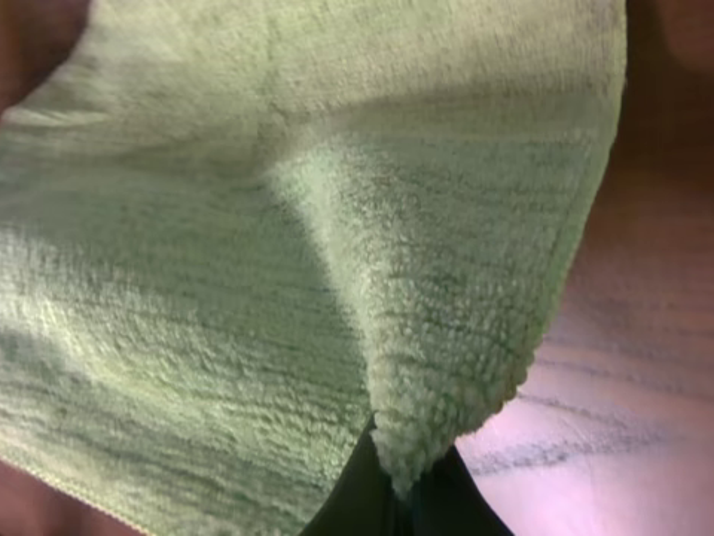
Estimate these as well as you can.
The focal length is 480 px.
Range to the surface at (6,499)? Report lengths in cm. The range from the camera to the surface at (6,499) is 47.8 centimeters.
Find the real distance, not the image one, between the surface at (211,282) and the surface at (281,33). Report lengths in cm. As the crow flies, the surface at (211,282) to the surface at (281,33) is 11.6 centimeters.
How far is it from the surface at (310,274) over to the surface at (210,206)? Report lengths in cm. The direct distance between the surface at (310,274) and the surface at (210,206) works out to 7.2 centimeters.
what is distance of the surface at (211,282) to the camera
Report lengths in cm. The camera is separated from the surface at (211,282) by 18.6 centimeters.
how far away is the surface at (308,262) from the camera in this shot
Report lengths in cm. Looking through the camera, the surface at (308,262) is about 17.4 centimeters away.
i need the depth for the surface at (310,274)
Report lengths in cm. The camera depth at the surface at (310,274) is 17.1 centimeters.
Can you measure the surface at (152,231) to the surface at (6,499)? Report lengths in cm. The surface at (152,231) and the surface at (6,499) are 42.7 centimeters apart.
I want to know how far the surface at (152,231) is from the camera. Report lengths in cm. Measured from the camera, the surface at (152,231) is 21.3 centimeters away.
